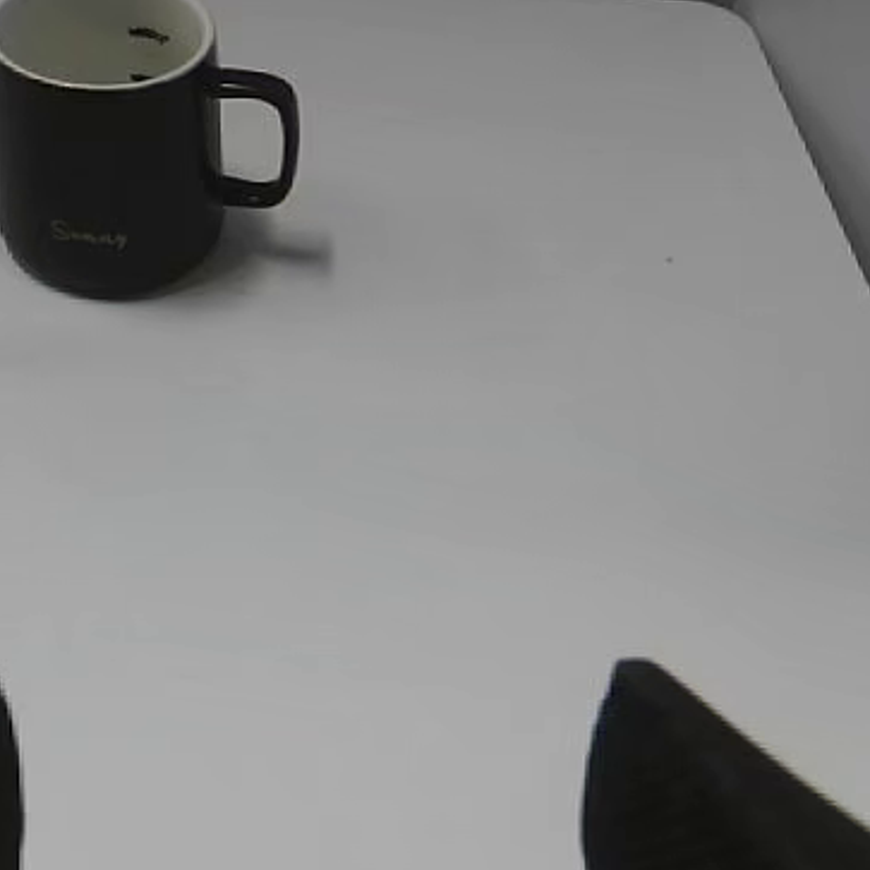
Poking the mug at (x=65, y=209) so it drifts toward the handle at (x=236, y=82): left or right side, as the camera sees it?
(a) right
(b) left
(b) left

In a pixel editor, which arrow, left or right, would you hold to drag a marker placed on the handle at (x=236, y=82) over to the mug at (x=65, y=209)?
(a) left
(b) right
(a) left

